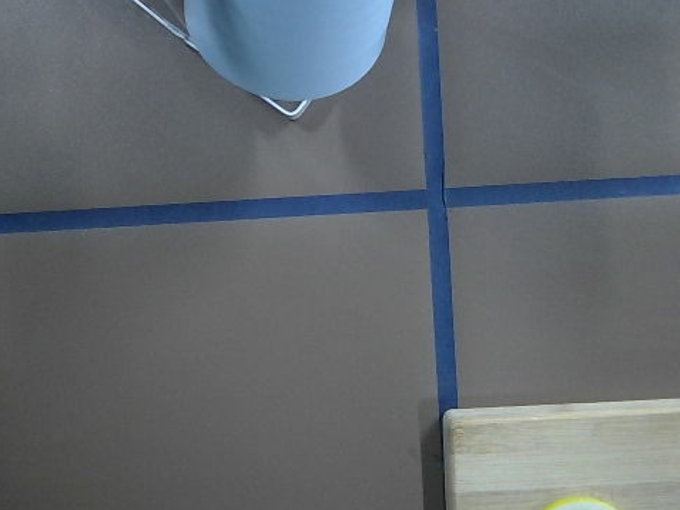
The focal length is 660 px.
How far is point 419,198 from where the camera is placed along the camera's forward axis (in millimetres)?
330

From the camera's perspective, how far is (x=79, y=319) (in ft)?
1.08

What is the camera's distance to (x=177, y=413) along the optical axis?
0.33 metres

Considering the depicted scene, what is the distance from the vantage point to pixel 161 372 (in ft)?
1.09

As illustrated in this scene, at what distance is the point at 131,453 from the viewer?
1.092 feet

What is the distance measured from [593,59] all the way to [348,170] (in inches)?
5.25

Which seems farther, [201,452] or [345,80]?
[201,452]

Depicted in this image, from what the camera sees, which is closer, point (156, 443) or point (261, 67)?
point (261, 67)

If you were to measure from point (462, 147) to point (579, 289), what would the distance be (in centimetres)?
9.2

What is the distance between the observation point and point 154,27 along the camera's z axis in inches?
12.72

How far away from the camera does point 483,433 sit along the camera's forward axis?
322 mm

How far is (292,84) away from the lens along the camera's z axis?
0.731ft

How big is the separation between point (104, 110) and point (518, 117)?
0.20 metres

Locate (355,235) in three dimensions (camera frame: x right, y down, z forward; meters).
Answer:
(0.008, -0.010, 0.330)

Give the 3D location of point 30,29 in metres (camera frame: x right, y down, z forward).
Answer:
(-0.153, -0.112, 0.322)

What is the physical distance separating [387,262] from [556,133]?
0.11 metres

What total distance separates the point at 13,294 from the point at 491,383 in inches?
9.53

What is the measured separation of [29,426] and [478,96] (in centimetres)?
27.8

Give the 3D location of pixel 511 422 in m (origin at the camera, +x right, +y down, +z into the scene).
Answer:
(0.082, 0.080, 0.322)

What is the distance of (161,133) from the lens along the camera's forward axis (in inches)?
12.83

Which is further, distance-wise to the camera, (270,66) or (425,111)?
(425,111)
